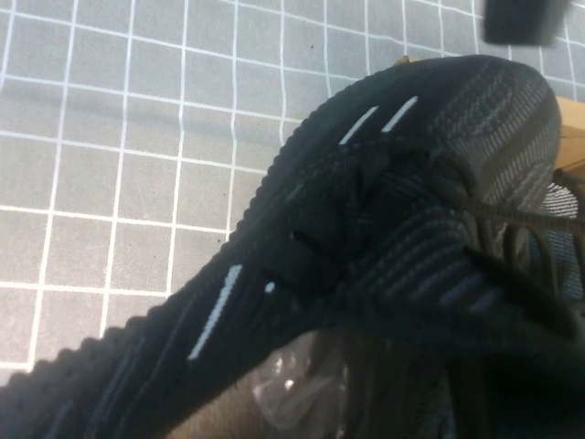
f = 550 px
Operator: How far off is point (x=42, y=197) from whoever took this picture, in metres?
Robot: 0.356 metres
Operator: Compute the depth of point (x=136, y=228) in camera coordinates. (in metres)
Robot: 0.372 metres
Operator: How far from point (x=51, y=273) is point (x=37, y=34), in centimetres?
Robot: 16.6 centimetres
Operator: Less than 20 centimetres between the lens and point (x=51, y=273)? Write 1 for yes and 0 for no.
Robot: 0
